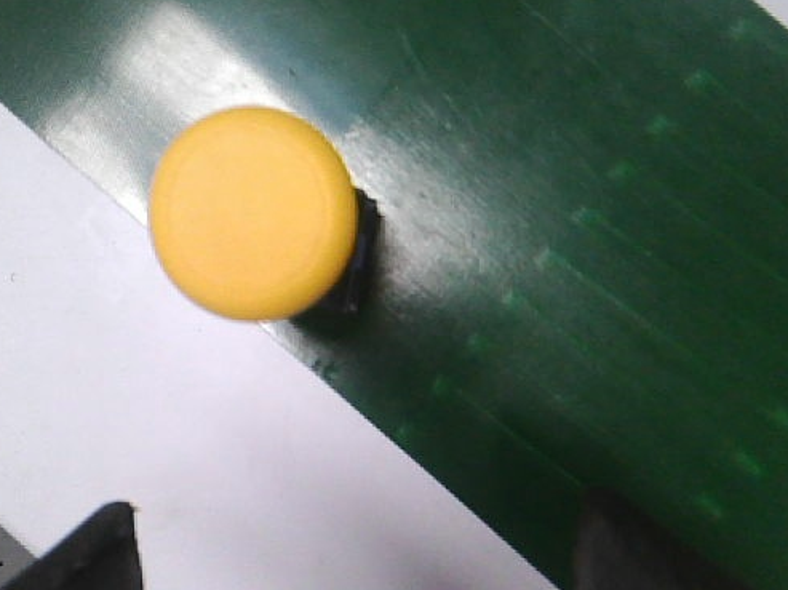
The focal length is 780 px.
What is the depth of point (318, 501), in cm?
28.9
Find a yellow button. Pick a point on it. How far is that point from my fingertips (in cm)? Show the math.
Where the fingertips would meet: pixel (374, 558), depth ≈ 11.7 cm
Yellow button: pixel (254, 210), depth ≈ 11.7 cm
Ahead = object depth - fingertip depth = 11.7 - 11.7 = 0.0 cm
Right of the fingertips ≈ -1.8 cm
Down from the fingertips ≈ -5.2 cm
Straight-line distance = √(ahead² + right² + down²) = √(0.0² + (-1.8)² + (-5.2)²) = 5.5 cm
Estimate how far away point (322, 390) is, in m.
0.288
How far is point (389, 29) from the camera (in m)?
0.215
